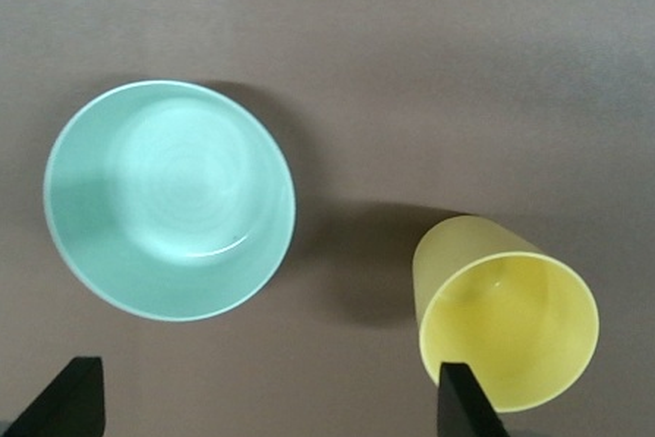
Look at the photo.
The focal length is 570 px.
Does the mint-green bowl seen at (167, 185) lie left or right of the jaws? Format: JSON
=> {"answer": "left"}
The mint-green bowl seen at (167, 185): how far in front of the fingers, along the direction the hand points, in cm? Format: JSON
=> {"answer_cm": 15.3}
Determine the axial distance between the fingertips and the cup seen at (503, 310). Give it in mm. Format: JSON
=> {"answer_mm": 142}
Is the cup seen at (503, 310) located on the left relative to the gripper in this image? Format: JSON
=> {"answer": false}
